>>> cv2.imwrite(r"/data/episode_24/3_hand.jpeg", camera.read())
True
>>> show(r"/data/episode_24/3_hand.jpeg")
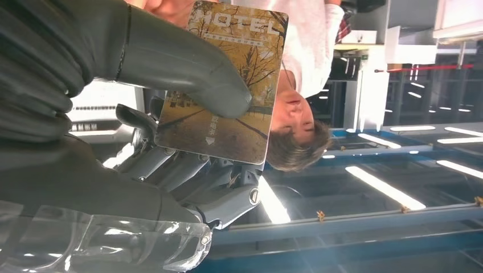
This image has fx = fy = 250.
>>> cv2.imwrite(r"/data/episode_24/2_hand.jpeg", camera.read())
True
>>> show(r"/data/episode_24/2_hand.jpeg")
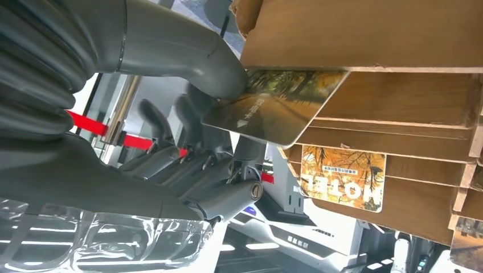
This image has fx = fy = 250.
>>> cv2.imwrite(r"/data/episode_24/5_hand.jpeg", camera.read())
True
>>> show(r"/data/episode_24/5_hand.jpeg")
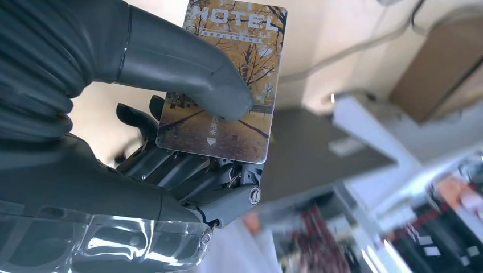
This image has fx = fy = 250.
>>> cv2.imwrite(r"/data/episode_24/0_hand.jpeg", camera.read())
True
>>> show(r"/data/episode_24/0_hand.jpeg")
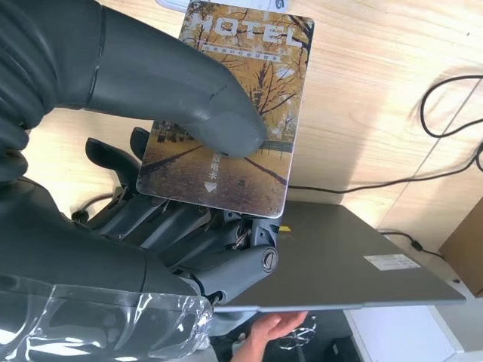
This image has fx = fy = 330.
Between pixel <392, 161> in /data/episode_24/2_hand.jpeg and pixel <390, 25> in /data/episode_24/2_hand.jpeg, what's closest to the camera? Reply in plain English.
Between pixel <390, 25> in /data/episode_24/2_hand.jpeg and pixel <392, 161> in /data/episode_24/2_hand.jpeg, the nearer to the camera turns out to be pixel <390, 25> in /data/episode_24/2_hand.jpeg.
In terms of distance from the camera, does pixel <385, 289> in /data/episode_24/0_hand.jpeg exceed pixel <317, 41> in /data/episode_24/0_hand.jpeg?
No
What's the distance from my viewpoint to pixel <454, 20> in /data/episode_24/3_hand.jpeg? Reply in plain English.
The image puts pixel <454, 20> in /data/episode_24/3_hand.jpeg at a depth of 61.9 centimetres.
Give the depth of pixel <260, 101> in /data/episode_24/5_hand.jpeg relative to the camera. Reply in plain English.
Seen from the camera, pixel <260, 101> in /data/episode_24/5_hand.jpeg lies at a depth of 12.7 centimetres.
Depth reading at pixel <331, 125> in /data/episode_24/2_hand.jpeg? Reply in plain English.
Pixel <331, 125> in /data/episode_24/2_hand.jpeg sits 13.7 centimetres from the camera.
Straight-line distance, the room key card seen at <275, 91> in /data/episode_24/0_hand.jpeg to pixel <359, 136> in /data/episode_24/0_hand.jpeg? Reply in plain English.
Measured point to point, the room key card seen at <275, 91> in /data/episode_24/0_hand.jpeg and pixel <359, 136> in /data/episode_24/0_hand.jpeg are 39.1 centimetres apart.
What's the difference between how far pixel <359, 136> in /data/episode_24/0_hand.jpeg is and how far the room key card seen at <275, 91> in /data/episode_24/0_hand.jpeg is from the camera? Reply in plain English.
The range offset of pixel <359, 136> in /data/episode_24/0_hand.jpeg beyond the room key card seen at <275, 91> in /data/episode_24/0_hand.jpeg is 35.4 centimetres.
